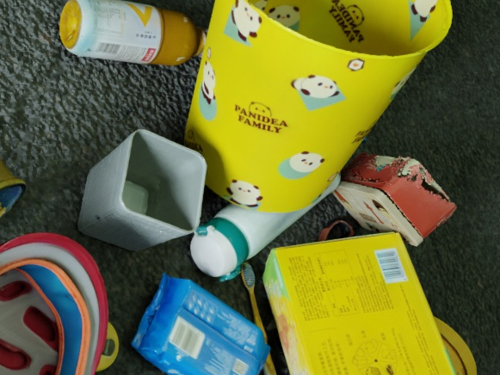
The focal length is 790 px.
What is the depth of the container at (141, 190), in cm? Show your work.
Edge pixels: (82, 192), (203, 192)
Real span parallel to the image plane ≈ 12.6 cm
Span in the image = 203 - 82 = 121 px
Distance = focal length * real span / span in the image = 790 * 12.6 / 121 = 82.3 cm
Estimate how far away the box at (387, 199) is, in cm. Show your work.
Edge pixels: (355, 157), (430, 233)
Real span parallel to the image plane ≈ 13.2 cm
Span in the image = sqrt((430 - 355)^2 + (233 - 157)^2) = 107 px
Distance = focal length * real span / span in the image = 790 * 13.2 / 107 = 97.5 cm
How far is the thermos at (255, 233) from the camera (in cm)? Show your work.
Edge pixels: (218, 277), (337, 175)
Real span parallel to the image plane ≈ 18.6 cm
Span in the image = sqrt((337 - 218)^2 + (277 - 175)^2) = 157 px
Distance = focal length * real span / span in the image = 790 * 18.6 / 157 = 93.6 cm
